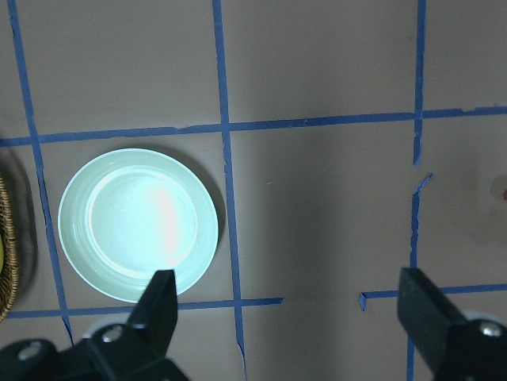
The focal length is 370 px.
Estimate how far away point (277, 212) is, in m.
0.48
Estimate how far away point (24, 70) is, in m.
0.44
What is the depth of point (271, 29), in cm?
43.6
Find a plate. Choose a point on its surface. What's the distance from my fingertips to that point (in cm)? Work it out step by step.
Where the fingertips would meet: pixel (286, 279), depth ≈ 15.9 cm
Plate: pixel (138, 214), depth ≈ 47.7 cm
Ahead = object depth - fingertip depth = 47.7 - 15.9 = 31.8 cm
Right of the fingertips ≈ -16.8 cm
Down from the fingertips ≈ -0.6 cm
Total distance = √(ahead² + right² + down²) = √(31.8² + (-16.8)² + (-0.6)²) = 36.0 cm
